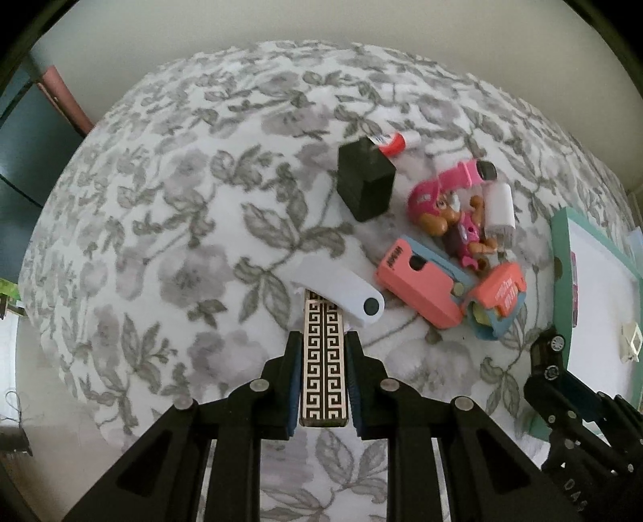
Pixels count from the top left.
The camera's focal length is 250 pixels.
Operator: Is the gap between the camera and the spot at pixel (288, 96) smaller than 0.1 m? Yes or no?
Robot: no
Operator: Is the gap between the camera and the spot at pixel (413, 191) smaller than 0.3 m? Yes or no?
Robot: yes
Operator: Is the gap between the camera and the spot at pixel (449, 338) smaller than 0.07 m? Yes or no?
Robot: no
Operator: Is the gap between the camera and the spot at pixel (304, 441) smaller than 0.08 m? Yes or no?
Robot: no
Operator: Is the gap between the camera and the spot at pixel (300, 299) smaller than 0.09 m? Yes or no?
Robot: no
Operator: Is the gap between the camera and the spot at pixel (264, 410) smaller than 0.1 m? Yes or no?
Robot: yes
